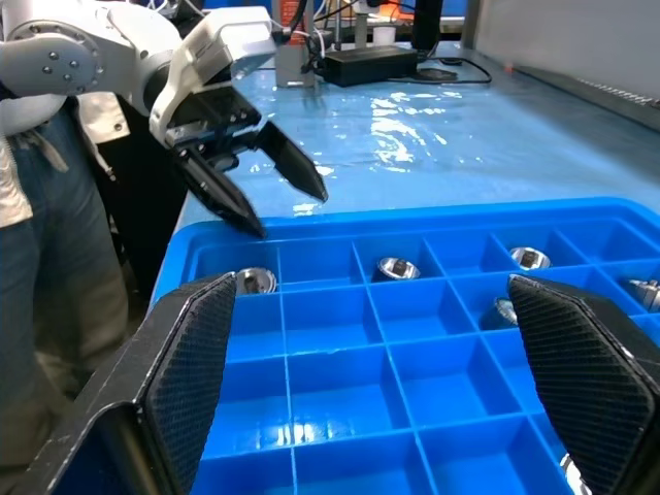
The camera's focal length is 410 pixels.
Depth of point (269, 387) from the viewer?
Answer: Its depth is about 8.4 inches.
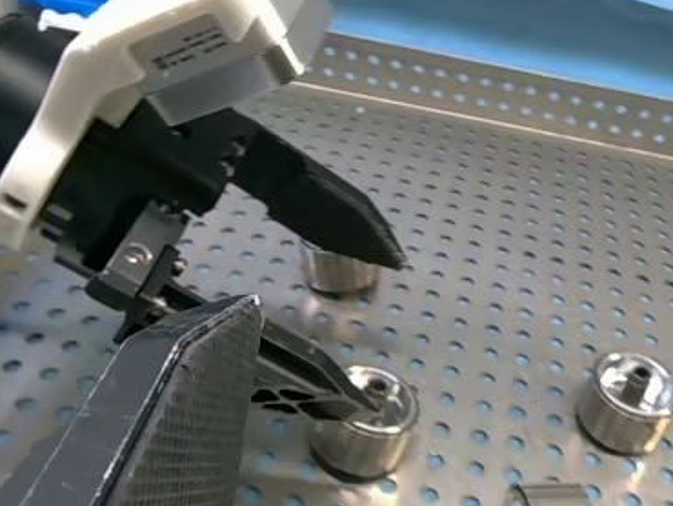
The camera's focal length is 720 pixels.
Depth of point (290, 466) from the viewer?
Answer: Its depth is about 9.8 inches.
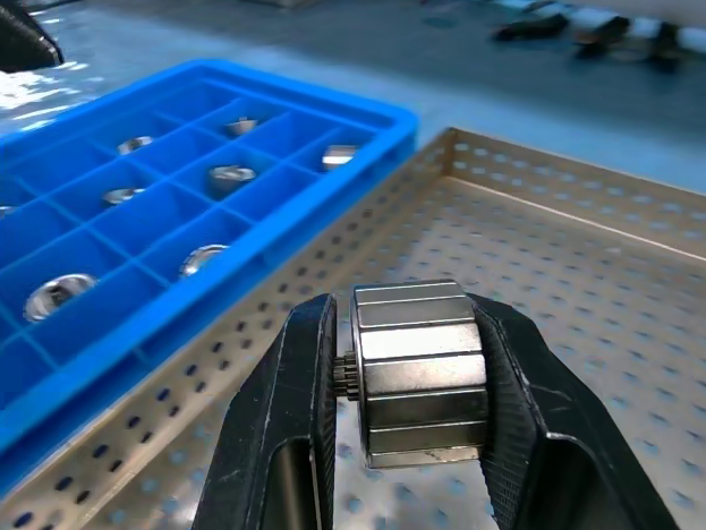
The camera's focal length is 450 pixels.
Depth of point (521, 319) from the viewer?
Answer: Its depth is about 3.1 inches.
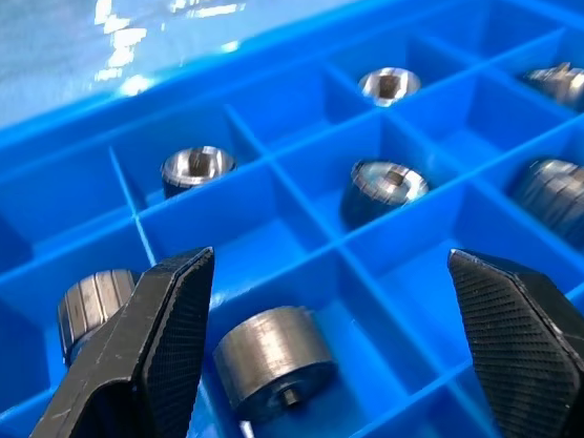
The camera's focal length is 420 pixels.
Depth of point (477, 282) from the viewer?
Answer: Its depth is about 3.5 inches.
